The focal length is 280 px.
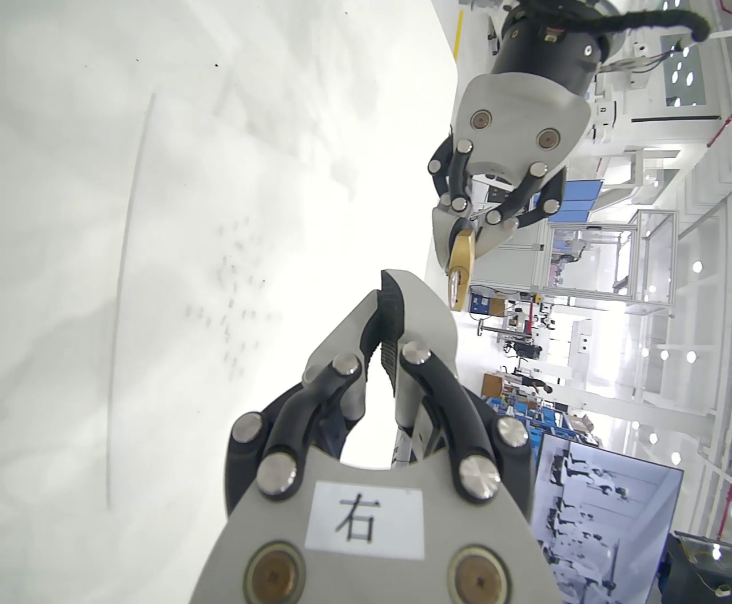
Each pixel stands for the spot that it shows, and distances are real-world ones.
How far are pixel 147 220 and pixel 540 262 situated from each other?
343.6 cm

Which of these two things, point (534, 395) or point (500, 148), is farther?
point (534, 395)

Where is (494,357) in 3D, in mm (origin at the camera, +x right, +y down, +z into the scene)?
(2716, 1467, 5748)

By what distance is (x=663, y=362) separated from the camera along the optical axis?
4.438 meters

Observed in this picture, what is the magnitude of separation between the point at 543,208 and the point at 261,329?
9.77 inches

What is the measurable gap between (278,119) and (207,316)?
19.2cm

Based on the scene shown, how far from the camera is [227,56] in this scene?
0.207 m

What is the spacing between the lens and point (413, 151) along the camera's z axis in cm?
47.5

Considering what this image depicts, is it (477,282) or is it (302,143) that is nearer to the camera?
(302,143)

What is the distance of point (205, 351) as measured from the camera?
0.723 feet

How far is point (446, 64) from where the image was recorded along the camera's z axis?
0.537m

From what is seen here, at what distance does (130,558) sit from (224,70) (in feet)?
1.297

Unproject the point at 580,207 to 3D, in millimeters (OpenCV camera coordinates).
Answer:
(3269, -1231, 4048)

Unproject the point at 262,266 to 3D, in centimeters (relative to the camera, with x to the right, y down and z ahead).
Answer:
(-9.9, -2.0, 25.7)

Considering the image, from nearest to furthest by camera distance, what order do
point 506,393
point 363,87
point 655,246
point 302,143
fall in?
point 302,143 → point 363,87 → point 655,246 → point 506,393

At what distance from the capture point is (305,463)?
0.202ft

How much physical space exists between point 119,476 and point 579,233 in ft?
12.530

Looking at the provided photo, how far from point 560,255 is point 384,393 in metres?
3.396

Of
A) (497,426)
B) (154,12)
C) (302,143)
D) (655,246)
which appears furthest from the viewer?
(655,246)

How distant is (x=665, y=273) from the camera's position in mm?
2794

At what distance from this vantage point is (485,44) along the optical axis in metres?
3.264

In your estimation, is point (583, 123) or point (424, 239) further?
point (424, 239)

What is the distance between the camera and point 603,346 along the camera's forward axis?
502.9cm
